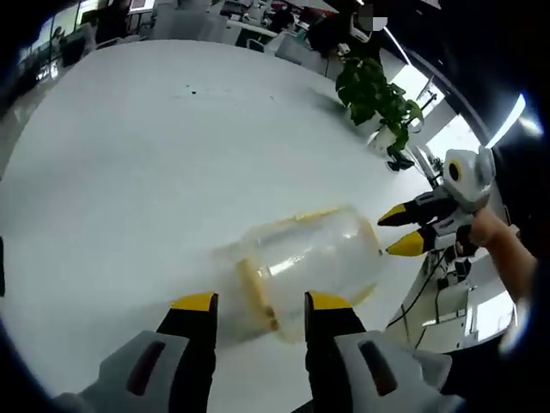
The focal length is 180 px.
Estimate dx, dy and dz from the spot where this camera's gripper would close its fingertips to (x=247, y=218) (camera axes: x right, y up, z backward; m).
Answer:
(-0.025, 0.036, -0.113)

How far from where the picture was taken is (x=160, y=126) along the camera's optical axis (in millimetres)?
241

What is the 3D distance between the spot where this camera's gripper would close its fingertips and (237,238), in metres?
0.101

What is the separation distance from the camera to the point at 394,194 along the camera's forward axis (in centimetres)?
51.0

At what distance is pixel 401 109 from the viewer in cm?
43.2

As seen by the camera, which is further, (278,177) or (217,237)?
(278,177)

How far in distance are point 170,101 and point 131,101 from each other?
0.088 m

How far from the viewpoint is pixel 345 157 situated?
0.444m

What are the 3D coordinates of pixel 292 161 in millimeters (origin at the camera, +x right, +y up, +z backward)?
(44, 88, -332)

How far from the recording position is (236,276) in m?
0.196

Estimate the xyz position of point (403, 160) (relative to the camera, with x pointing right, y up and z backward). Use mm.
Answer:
(634, 224, -665)

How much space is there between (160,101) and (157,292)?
1.096 ft

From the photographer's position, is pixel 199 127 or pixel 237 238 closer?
pixel 237 238

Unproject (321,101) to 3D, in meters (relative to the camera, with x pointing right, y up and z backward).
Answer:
(0.209, 0.422, -0.611)

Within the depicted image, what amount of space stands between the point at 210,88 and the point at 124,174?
295mm

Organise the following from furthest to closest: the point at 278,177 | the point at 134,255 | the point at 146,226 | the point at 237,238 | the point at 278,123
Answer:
the point at 278,123 > the point at 278,177 > the point at 237,238 > the point at 146,226 > the point at 134,255

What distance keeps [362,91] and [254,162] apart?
0.496 metres

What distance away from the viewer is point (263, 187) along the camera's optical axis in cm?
27.3

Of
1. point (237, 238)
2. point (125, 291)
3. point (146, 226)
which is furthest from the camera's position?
point (237, 238)

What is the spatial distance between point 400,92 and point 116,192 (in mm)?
798

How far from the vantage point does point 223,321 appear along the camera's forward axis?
16.5cm

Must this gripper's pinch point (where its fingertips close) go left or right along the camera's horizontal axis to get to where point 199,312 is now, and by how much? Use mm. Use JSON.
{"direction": "left", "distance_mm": 32}

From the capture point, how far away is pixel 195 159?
24.3cm

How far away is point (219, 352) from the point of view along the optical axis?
0.144 meters

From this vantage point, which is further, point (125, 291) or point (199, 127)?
point (199, 127)

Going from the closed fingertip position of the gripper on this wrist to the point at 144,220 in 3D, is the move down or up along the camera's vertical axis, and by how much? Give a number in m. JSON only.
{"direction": "up", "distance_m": 0.036}

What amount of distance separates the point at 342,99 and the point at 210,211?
69.4 centimetres
